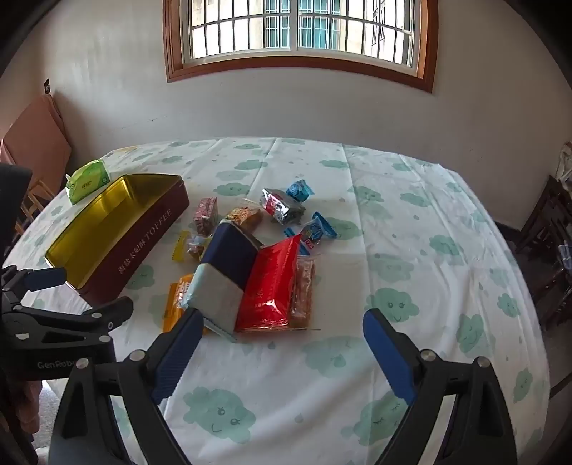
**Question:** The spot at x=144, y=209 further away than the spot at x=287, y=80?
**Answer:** No.

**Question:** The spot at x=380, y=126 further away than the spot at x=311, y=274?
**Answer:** Yes.

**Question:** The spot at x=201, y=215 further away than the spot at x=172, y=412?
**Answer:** Yes.

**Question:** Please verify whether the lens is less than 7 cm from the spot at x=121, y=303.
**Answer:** No.

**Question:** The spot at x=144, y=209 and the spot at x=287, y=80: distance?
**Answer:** 104.2 cm.

